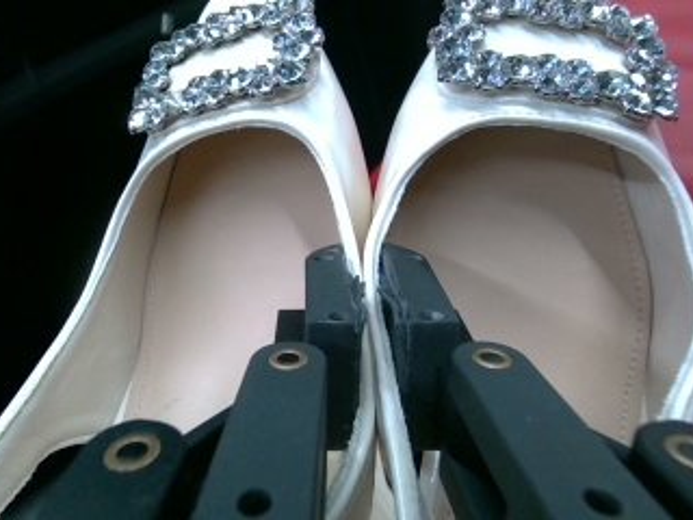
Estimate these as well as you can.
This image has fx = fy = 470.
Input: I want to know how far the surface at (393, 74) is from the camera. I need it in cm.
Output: 138.9
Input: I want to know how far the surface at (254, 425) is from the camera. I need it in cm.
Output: 5.8
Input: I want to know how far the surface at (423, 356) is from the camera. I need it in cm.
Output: 8.0
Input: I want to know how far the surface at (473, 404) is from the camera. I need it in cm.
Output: 6.6
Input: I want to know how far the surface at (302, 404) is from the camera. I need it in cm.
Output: 6.2
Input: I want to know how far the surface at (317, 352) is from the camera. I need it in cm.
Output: 7.2
